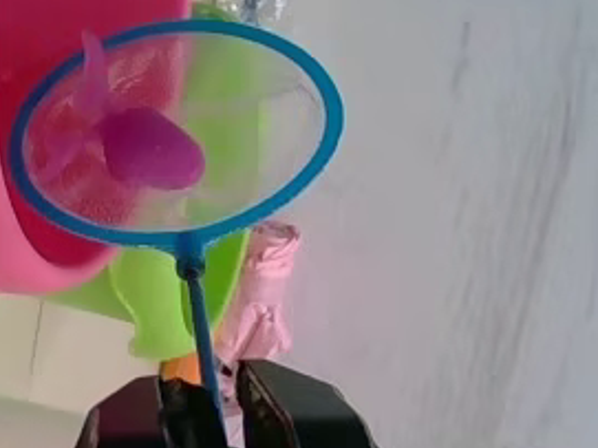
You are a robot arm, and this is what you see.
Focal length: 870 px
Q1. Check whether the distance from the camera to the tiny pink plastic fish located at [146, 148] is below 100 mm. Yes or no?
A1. no

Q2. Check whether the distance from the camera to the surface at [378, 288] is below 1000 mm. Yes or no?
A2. yes

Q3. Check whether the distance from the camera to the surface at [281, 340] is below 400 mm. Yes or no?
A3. no

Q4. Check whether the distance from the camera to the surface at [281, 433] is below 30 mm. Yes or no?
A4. no

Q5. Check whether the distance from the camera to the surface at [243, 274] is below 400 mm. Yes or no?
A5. no

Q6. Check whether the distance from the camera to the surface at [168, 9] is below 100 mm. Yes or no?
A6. no

